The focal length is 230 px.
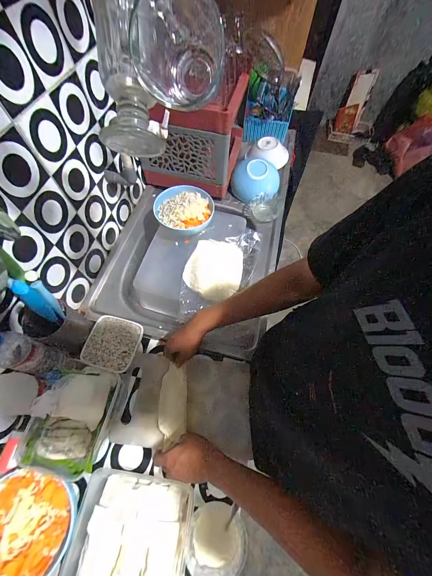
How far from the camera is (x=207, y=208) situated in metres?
0.73

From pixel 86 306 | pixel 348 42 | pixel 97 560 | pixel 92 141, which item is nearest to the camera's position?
pixel 97 560

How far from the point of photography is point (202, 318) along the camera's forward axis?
1.613 feet

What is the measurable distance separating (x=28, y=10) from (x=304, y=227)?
1.76m

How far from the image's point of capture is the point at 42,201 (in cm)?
47.6

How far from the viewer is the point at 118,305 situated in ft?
2.20

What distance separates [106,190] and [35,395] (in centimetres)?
52.0

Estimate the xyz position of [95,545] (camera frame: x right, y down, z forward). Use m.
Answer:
(-0.211, 0.453, 0.411)

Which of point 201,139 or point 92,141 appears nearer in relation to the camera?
point 92,141

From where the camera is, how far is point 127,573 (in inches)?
15.97

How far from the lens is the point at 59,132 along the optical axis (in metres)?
0.47

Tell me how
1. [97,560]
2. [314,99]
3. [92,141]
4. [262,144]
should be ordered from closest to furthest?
[97,560], [92,141], [262,144], [314,99]

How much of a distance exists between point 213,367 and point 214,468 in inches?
9.09

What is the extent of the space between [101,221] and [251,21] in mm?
660

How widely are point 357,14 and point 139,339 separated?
251.2 centimetres

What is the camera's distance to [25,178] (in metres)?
0.42

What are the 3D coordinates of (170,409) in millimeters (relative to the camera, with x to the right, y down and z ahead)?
(-103, 273, 526)

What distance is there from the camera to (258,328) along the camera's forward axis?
59.5 cm

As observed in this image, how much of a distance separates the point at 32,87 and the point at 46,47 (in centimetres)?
7.5

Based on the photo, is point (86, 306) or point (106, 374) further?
point (86, 306)

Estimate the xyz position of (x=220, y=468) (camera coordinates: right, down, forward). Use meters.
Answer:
(0.007, 0.292, 0.379)

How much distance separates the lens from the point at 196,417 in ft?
1.79
